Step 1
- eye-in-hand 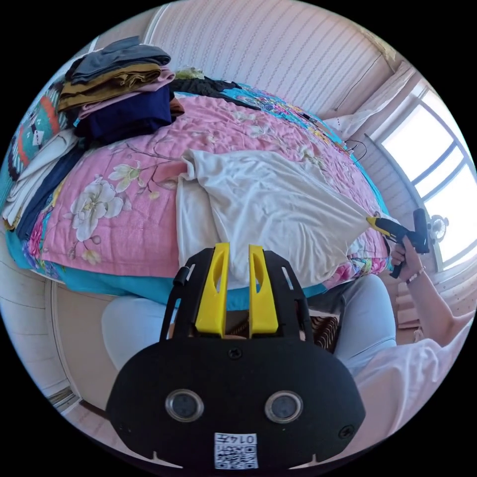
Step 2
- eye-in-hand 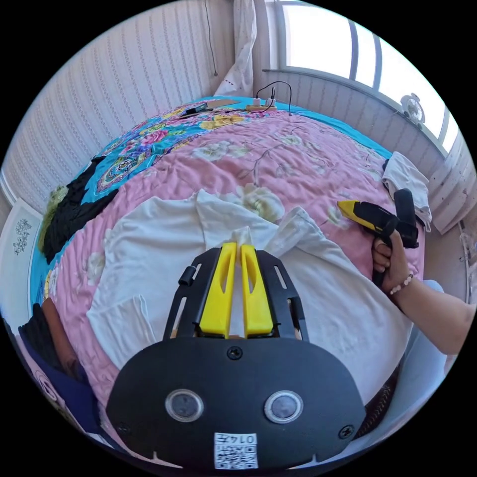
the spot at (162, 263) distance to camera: 23 cm
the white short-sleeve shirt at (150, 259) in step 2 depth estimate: 23 cm
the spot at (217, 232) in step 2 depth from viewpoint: 24 cm
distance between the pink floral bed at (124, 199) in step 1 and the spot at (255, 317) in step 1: 28 cm
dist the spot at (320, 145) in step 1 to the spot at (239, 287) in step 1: 94 cm
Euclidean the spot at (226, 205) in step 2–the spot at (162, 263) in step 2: 16 cm
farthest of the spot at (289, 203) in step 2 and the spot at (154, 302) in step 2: The spot at (289, 203) in step 2
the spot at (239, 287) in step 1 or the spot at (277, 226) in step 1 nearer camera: The spot at (239, 287) in step 1
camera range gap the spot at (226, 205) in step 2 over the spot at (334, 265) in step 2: 6 cm
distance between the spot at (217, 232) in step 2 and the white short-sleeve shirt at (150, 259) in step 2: 14 cm
